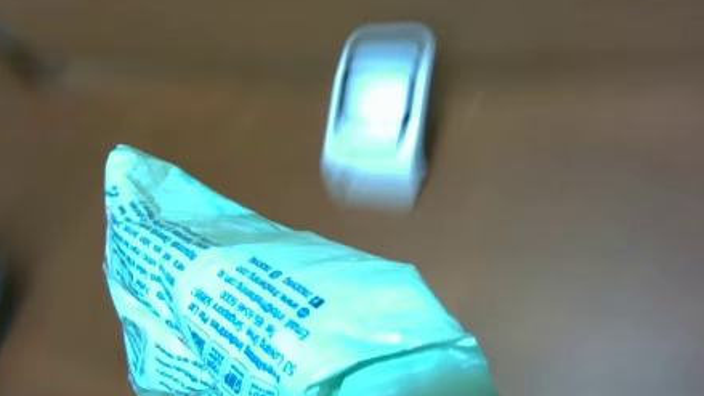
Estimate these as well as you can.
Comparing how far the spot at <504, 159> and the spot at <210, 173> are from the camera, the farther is the spot at <210, 173>.
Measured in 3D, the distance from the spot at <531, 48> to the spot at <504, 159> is 10 cm.
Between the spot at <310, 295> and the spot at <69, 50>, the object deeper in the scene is the spot at <69, 50>.
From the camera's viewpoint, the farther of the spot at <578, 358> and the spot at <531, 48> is the spot at <531, 48>.
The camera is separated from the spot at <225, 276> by 8 cm.
